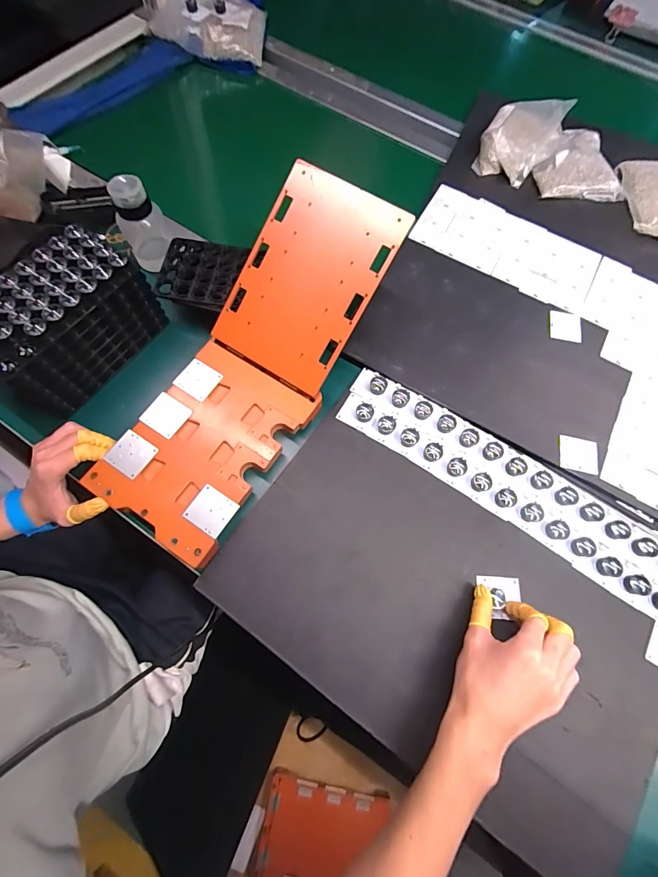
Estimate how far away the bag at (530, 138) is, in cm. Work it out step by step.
Edge pixels: (553, 99), (516, 188)
Physical span ≈ 17.2 cm
Span in the image = sqrt((553 - 516)^2 + (188 - 99)^2) = 96 px
Focal length ≈ 370 px
Distance = focal length * physical span / span in the image = 370 * 17.2 / 96 = 66.3 cm
